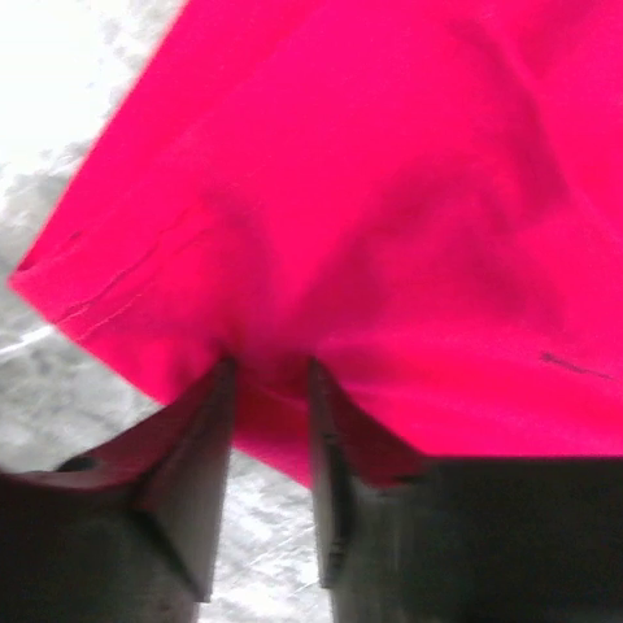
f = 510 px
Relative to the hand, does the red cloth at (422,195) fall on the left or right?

I'd say right.

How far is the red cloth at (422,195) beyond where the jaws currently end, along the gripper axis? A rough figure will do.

0.02 metres more.

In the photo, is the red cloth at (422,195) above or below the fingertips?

The red cloth at (422,195) appears above the fingertips in the photo.

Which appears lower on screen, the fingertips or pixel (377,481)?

In the image, pixel (377,481) appears lower than the fingertips.

